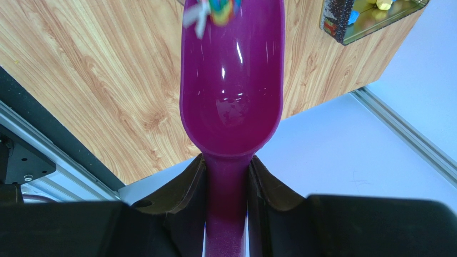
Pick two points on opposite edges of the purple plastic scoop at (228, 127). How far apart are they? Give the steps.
Actual span ≈ 4.6 cm
Edge pixels: (183, 126), (275, 129)
Span in the image = √((275 − 183)² + (129 − 126)²) = 92 px
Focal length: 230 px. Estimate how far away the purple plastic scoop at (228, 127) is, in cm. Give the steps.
Distance = focal length × actual span / span in the image = 230 × 4.6 / 92 = 11.5 cm
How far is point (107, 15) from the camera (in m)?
0.238
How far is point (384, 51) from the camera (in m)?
0.536
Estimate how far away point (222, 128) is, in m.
0.119
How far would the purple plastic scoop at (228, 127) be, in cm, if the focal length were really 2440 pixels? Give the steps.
Distance = focal length × actual span / span in the image = 2440 × 4.6 / 92 = 122.0 cm
